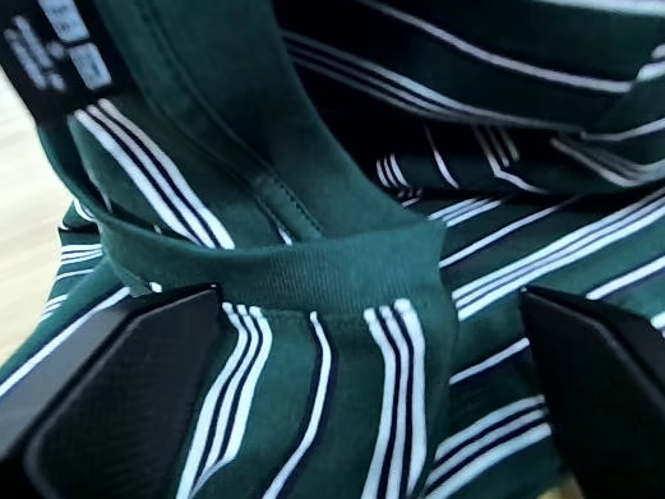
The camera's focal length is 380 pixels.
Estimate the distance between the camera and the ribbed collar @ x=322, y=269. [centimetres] 9.9 centimetres
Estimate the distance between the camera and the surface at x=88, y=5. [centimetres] 7.2 centimetres
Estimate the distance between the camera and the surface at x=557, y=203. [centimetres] 12.7 centimetres
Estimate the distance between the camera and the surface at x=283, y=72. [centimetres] 8.3 centimetres
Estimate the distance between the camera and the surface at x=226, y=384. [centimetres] 9.7 centimetres
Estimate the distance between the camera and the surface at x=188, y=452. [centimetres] 8.5 centimetres
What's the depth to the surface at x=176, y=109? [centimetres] 8.5 centimetres
